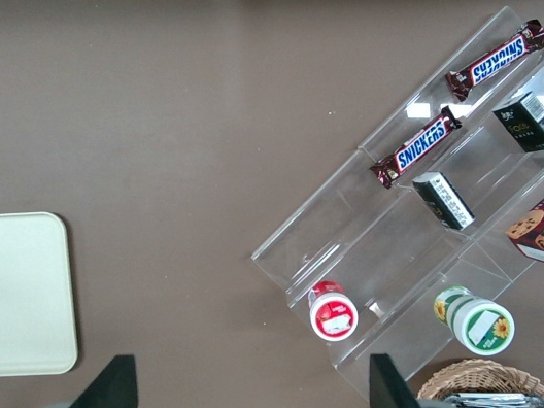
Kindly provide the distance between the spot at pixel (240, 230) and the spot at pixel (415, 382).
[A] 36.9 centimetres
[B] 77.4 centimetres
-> A
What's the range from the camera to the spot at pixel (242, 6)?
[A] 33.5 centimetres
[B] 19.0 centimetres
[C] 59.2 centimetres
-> C
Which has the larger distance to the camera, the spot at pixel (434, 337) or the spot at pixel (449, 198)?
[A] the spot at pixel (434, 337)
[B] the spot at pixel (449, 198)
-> A
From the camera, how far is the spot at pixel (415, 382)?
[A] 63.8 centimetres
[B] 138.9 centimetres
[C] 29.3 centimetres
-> A
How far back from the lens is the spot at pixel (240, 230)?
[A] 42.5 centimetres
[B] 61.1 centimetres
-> B
